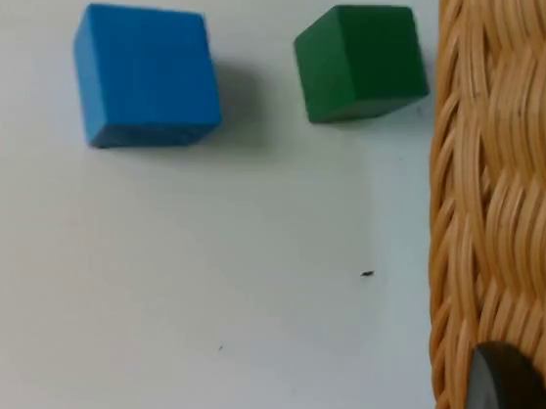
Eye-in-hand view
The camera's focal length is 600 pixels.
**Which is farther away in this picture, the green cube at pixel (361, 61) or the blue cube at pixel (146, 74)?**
The green cube.

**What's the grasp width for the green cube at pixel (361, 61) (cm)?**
6.9 centimetres.

